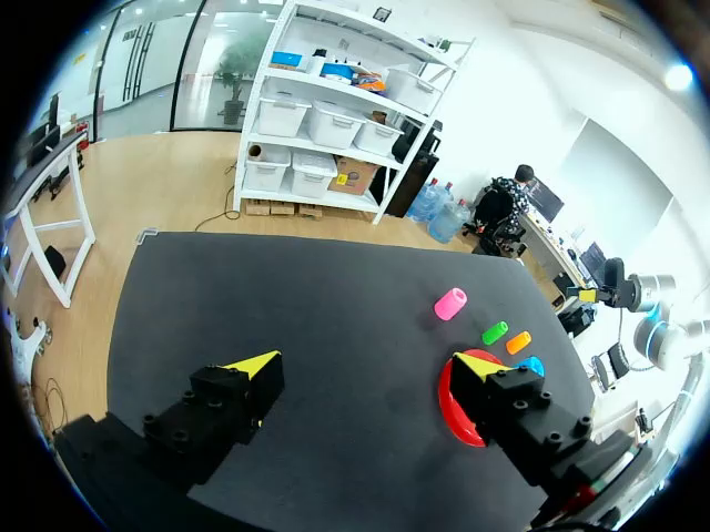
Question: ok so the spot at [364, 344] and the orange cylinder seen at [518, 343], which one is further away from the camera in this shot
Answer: That would be the orange cylinder seen at [518, 343].

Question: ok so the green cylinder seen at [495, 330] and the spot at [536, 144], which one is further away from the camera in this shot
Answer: That would be the spot at [536, 144].

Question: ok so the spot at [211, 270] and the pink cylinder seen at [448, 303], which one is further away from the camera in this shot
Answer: That would be the pink cylinder seen at [448, 303].

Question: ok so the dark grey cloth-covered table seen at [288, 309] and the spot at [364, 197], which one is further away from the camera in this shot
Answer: That would be the spot at [364, 197].

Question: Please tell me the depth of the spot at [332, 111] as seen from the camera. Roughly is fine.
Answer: Roughly 110 cm.

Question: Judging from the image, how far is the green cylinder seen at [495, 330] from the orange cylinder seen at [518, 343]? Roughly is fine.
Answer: Straight line: 8 cm.

